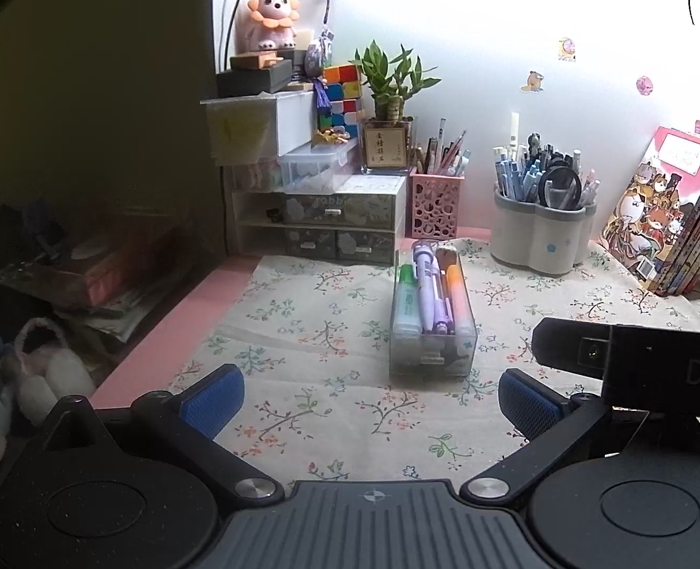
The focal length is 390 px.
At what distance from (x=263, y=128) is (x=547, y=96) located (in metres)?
0.407

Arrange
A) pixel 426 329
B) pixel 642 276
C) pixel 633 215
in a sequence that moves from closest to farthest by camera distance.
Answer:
pixel 426 329 < pixel 642 276 < pixel 633 215

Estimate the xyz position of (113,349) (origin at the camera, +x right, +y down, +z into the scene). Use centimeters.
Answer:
(-38.8, 10.6, 55.7)

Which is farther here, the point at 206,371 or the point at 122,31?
the point at 122,31

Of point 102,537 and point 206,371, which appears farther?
point 206,371

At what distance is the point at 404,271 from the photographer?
15.68 inches

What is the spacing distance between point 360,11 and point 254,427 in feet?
1.813

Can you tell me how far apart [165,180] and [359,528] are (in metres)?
0.672

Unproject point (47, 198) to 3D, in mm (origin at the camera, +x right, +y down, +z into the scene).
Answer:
(-755, -208, 752)

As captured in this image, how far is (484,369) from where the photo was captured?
1.091 ft

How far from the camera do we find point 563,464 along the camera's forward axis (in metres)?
0.068

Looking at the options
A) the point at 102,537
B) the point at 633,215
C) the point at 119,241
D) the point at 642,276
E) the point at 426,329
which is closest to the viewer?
the point at 102,537

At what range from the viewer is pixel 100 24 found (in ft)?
1.568

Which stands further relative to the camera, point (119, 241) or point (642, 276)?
point (119, 241)

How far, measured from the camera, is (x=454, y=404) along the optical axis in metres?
0.300

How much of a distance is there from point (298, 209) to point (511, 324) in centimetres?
29.4

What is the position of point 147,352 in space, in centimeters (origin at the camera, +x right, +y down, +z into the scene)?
(-21.2, 7.1, 37.0)

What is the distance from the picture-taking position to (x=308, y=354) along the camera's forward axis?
36.4cm

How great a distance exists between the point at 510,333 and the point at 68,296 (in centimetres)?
57.8

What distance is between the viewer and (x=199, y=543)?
4.6cm

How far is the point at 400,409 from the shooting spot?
30.0 cm

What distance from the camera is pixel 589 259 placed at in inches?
19.62

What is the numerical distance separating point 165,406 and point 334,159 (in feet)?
1.288
